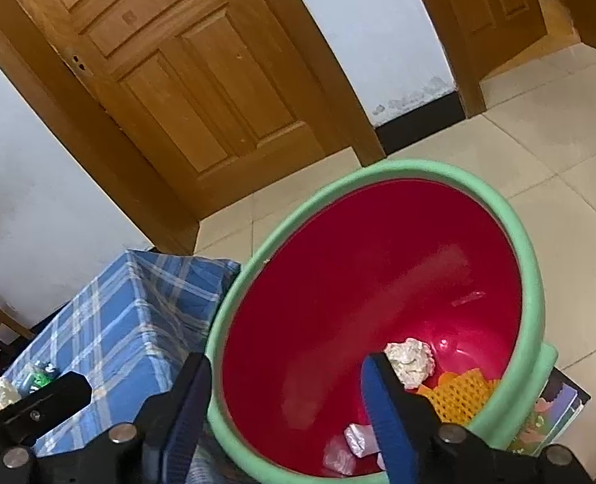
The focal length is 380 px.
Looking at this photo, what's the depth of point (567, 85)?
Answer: Roughly 112.3 centimeters from the viewpoint.
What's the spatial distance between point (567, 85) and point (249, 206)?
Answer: That's roughly 143.2 centimeters.
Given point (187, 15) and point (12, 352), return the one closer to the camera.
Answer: Should be point (187, 15).
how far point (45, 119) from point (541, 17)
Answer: ~229.8 centimeters
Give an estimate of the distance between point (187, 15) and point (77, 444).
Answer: It comes to 139.6 centimeters.
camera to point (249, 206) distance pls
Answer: About 160.3 centimeters.
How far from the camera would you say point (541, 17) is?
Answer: Roughly 140.0 centimeters.
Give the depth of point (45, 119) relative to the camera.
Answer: 112.1 centimeters.
